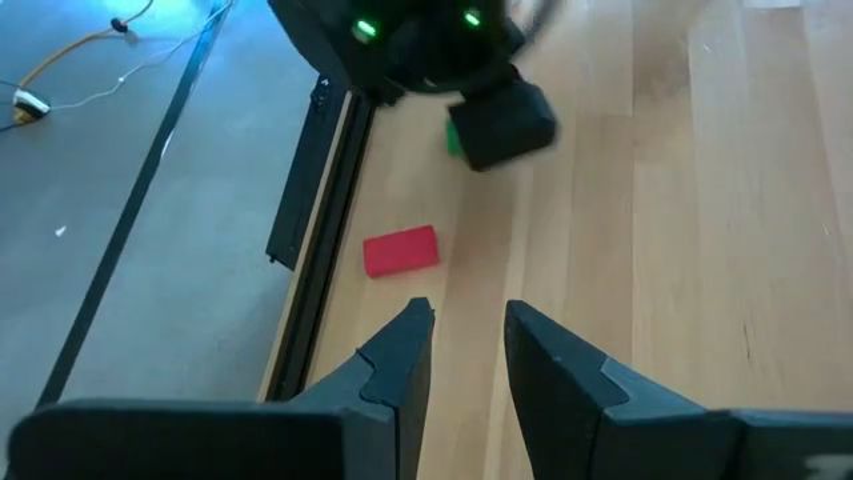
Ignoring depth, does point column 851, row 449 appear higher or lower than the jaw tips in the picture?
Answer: lower
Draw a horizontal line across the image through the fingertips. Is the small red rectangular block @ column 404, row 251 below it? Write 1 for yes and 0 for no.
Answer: 0
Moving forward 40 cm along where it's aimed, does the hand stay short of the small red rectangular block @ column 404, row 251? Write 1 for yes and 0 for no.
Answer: 0
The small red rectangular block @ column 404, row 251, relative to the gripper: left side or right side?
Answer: left
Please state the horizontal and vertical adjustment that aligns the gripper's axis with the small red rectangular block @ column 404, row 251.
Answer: 3.3 cm left and 7.0 cm down
